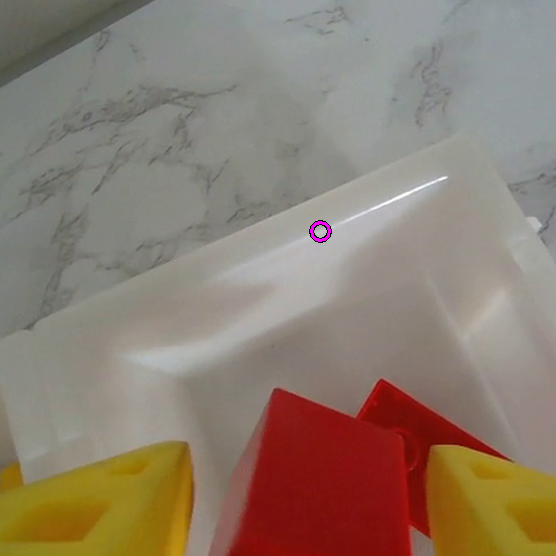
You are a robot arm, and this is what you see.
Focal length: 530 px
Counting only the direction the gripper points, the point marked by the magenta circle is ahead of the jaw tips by 0.050 metres.
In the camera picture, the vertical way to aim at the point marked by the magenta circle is up.
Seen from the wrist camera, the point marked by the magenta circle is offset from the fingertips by 0.002 metres to the right.
